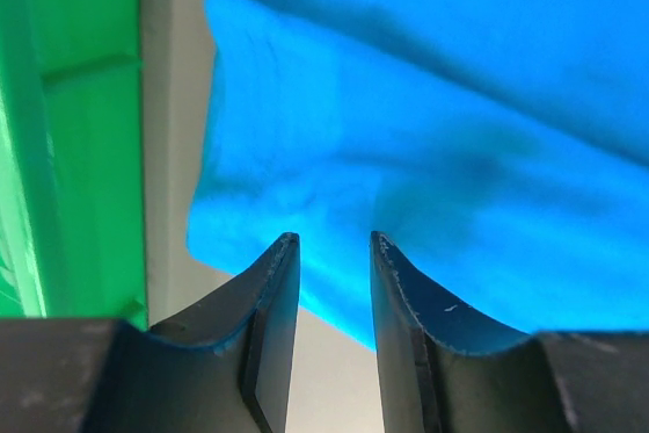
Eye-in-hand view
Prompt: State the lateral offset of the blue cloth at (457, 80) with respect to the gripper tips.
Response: right: 3.3 cm

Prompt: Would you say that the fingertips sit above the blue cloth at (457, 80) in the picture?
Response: no

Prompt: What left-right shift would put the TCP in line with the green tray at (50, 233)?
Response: left: 9.0 cm

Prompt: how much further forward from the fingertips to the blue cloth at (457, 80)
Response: roughly 1.9 cm

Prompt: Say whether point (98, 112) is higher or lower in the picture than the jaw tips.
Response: higher

